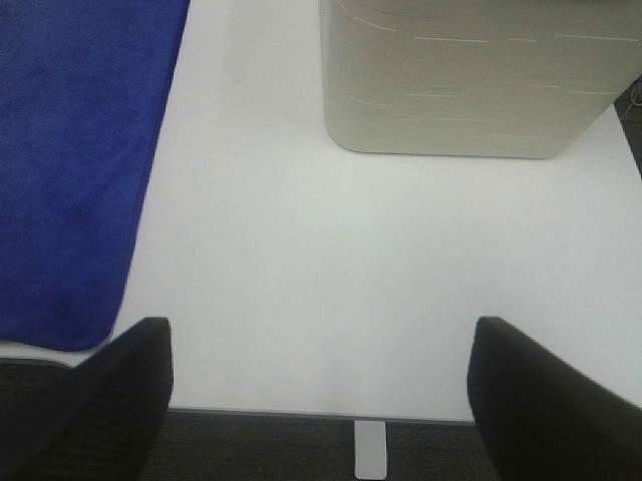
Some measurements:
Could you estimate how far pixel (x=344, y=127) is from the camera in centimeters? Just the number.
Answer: 38.9
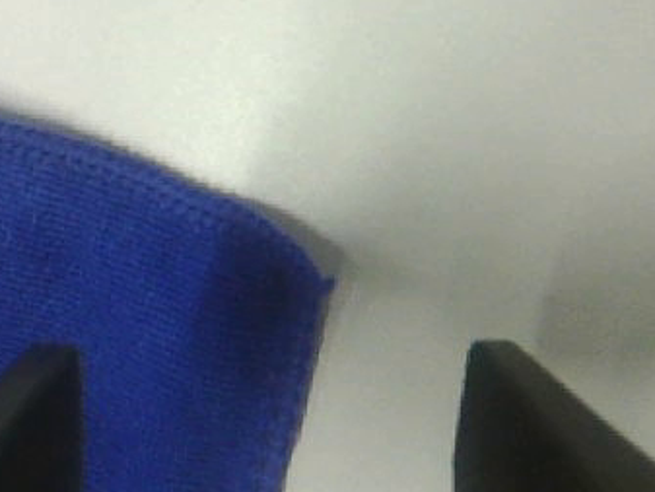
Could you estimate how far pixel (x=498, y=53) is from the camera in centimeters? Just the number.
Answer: 14.2
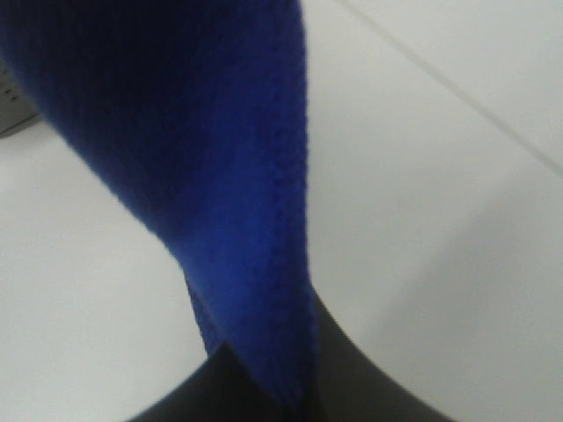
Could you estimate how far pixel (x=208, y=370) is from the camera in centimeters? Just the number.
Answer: 7.4
